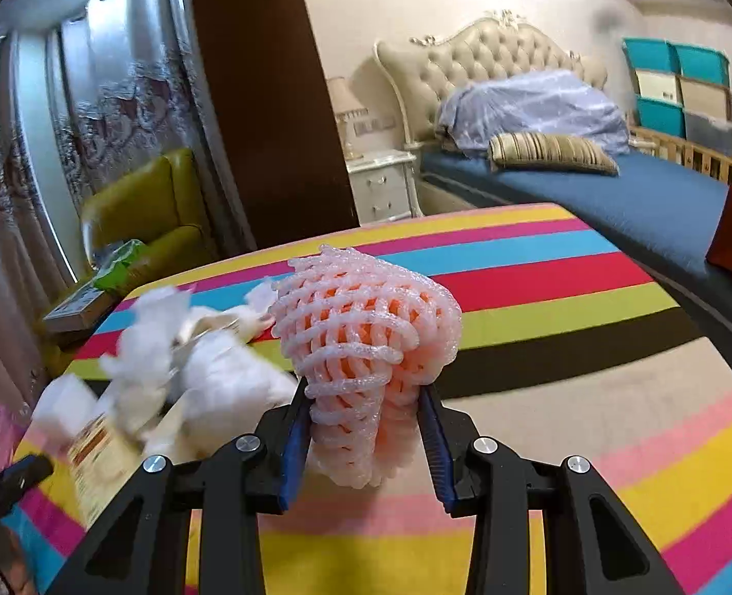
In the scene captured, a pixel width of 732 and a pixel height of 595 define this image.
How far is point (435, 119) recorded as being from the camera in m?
1.622

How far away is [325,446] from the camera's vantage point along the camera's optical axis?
10.5 cm

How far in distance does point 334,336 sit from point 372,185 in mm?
1608

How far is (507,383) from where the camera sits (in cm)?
17.8

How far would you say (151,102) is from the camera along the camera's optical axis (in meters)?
1.250

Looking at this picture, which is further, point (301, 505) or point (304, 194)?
point (304, 194)

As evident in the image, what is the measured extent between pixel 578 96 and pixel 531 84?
0.304 meters

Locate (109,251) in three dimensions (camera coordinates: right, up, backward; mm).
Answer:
(-1204, 226, -1120)

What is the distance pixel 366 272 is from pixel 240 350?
10.0 centimetres

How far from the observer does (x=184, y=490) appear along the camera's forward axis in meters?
0.059

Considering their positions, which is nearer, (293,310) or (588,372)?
(293,310)

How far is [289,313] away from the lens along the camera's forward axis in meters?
0.101

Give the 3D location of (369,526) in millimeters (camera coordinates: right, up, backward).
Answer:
(2, -110, -124)

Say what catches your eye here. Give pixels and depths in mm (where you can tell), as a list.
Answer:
- pink foam fruit net (362,348)
- bed (593,188): 804 mm

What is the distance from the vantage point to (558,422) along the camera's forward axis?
0.144 m

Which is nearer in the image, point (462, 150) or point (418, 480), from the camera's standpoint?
point (418, 480)

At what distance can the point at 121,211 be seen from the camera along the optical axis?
1.236 meters

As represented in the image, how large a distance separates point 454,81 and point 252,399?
2053 mm
